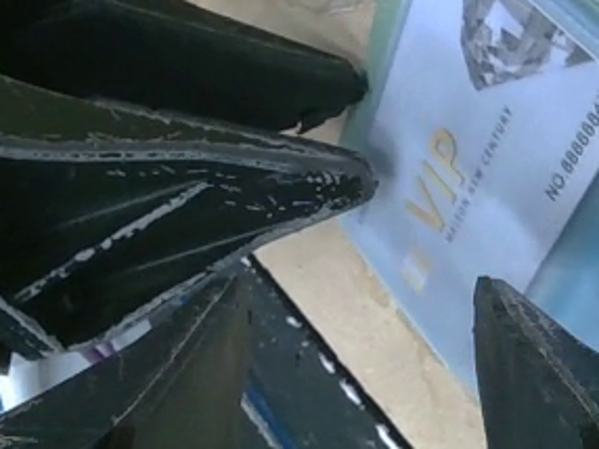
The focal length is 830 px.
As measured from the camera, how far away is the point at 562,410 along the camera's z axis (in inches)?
3.41

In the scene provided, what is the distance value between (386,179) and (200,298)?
8.2cm

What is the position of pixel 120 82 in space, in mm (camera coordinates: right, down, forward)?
(-41, -33, 193)

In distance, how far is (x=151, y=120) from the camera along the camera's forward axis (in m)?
0.163

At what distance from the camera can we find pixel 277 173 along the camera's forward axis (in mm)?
175

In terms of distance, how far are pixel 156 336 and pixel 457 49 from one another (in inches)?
3.46

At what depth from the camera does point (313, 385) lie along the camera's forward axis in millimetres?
283

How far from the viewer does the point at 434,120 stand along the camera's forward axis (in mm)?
177

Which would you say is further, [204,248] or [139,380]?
[204,248]

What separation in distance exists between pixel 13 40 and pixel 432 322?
0.382 feet

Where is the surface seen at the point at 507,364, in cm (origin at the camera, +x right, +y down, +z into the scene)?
(3.0, 2.0, 11.9)

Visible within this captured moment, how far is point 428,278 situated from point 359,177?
35 mm

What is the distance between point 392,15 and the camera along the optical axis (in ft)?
0.603

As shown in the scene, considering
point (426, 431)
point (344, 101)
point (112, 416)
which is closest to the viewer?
point (112, 416)

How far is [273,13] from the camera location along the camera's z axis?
235 millimetres

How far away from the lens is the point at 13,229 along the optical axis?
0.178 m

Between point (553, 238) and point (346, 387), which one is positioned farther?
point (346, 387)

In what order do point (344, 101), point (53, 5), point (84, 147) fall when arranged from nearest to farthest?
1. point (84, 147)
2. point (53, 5)
3. point (344, 101)

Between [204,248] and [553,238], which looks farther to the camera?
[204,248]

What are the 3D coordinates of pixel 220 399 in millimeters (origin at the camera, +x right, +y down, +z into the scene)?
(-12, 26, 126)

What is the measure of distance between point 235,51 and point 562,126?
0.077 metres

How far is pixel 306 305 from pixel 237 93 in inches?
3.95

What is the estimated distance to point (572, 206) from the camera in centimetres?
14.9
